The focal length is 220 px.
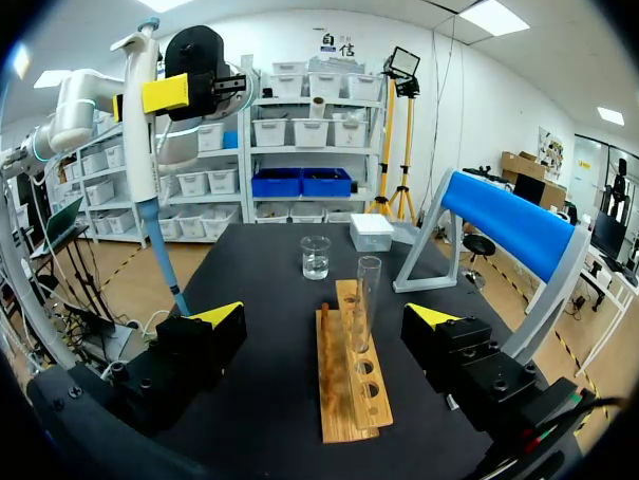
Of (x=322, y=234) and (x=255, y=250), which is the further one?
(x=322, y=234)

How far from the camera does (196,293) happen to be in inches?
16.91

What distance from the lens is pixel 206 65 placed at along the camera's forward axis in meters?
0.15

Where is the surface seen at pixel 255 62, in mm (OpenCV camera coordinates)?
(-703, -1852, 1732)

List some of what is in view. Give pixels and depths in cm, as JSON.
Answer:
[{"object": "wooden rack", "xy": [354, 379], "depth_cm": 20.3}]

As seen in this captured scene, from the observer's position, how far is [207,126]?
1.50 metres

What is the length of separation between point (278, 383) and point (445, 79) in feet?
9.91

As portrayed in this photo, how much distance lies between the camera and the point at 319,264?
48.9 cm

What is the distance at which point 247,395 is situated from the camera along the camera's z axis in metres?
0.24

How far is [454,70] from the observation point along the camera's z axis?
176.9 centimetres

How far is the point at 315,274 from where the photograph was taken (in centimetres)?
49.8

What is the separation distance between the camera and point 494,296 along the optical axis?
1420mm

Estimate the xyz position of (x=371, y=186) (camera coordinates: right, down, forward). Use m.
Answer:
(0.535, -0.550, 2.218)

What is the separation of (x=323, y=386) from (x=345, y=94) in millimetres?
2043

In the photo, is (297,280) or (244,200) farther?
(244,200)

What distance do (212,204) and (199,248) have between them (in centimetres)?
48.6

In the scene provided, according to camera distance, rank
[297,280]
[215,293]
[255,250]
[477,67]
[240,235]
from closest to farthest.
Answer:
[215,293] < [297,280] < [255,250] < [240,235] < [477,67]

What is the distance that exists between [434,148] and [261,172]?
6.477ft
